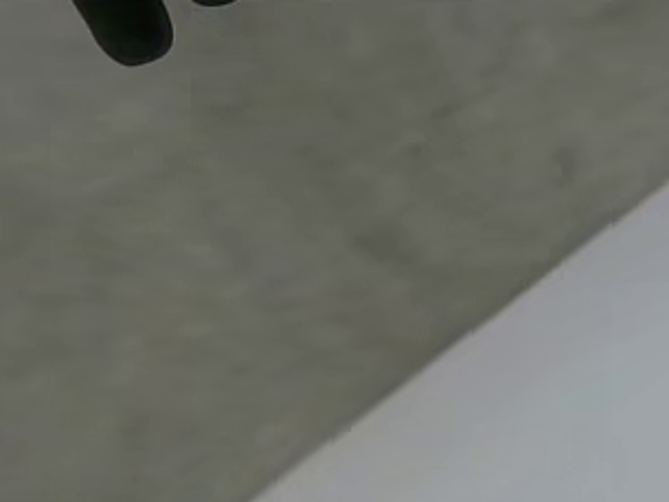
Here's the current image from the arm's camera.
Pixel (121, 349) — depth? Roughly is fine.
667 mm
What's the spatial distance between pixel (139, 288) and pixel (25, 303)? Roughly is fine.
77 mm
what is distance between pixel (373, 286) and pixel (341, 244)
Roughly is fine.
44 mm
distance camera pixel (341, 244)
Roughly is fine.
702 mm
Depth to pixel (420, 389), please. Roughly is fine.
682 mm
In this image, is pixel (437, 336) over 1300 mm away from the camera?
No
